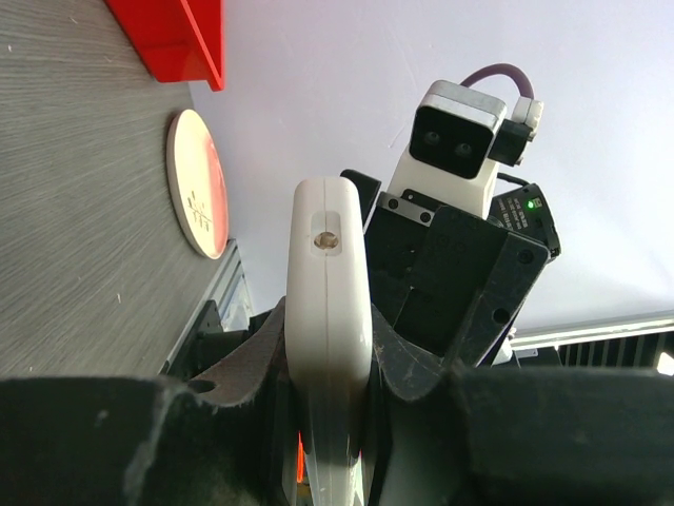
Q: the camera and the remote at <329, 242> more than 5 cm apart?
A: Yes.
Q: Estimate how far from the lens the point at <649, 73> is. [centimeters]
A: Roughly 67.7 cm from the viewpoint.
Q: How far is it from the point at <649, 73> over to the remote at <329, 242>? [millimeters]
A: Straight line: 838 mm.
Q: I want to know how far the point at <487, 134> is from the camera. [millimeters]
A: 203 mm, roughly.
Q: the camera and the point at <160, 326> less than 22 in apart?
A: Yes.
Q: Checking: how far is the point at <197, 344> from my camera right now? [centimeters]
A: The camera is 48.6 cm from the point at <197, 344>.
